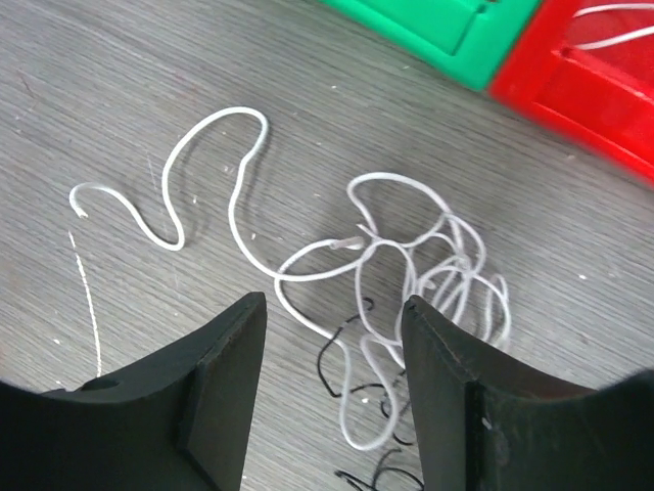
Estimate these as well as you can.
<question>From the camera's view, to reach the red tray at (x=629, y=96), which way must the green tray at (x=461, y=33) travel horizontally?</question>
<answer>Right.</answer>
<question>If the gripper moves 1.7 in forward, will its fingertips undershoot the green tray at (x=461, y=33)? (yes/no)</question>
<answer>Yes.</answer>
